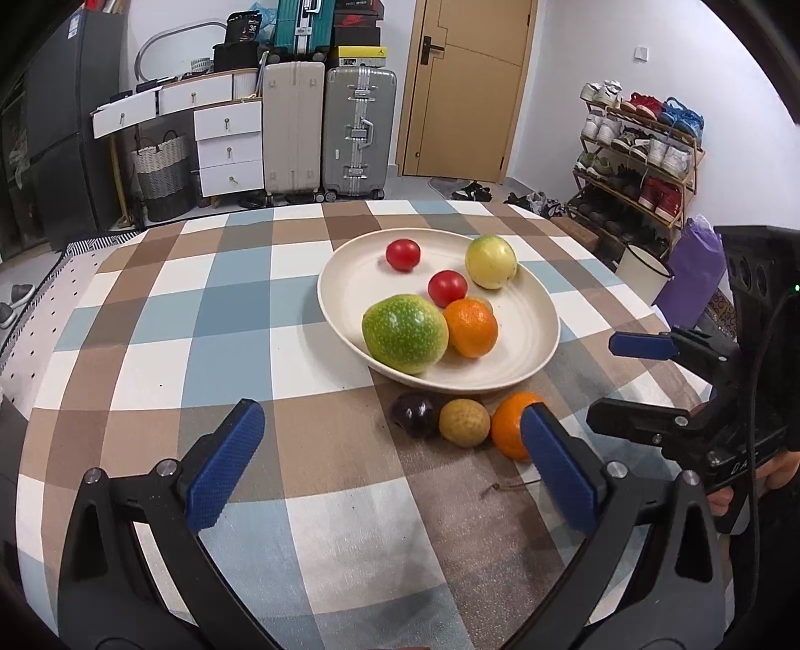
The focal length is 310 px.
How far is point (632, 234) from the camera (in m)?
1.306
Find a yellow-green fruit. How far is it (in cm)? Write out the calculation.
Pixel: (490, 262)
Edge pixels: (472, 241), (507, 282)
Size in the image = sqrt((507 - 472)^2 + (282 - 241)^2) = 54 px
Actual size ≈ 5.6 cm
Depth = focal length * actual size / size in the image = 310 * 5.6 / 54 = 32.1 cm
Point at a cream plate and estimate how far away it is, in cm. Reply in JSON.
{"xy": [530, 346], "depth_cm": 26.1}
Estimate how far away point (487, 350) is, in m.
0.232
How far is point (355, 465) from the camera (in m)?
0.176
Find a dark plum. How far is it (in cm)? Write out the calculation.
Pixel: (414, 414)
Edge pixels: (389, 415), (438, 415)
Size in the image = 438 - 389 = 49 px
Actual size ≈ 3.1 cm
Depth = focal length * actual size / size in the image = 310 * 3.1 / 49 = 19.6 cm
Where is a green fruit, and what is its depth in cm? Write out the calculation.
Pixel: (404, 332)
Edge pixels: (375, 303), (435, 363)
Size in the image = sqrt((435 - 375)^2 + (363 - 303)^2) = 85 px
Actual size ≈ 5.8 cm
Depth = focal length * actual size / size in the image = 310 * 5.8 / 85 = 21.2 cm
